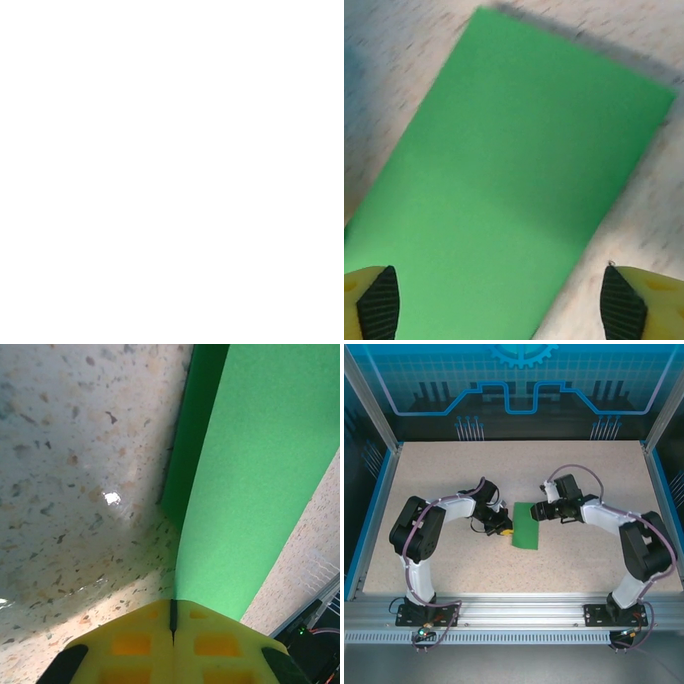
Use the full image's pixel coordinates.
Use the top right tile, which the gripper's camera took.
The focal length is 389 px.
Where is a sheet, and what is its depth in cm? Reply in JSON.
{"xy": [512, 198], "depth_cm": 16.6}
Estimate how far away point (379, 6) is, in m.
0.218
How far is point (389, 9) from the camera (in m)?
0.214
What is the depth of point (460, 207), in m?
0.173
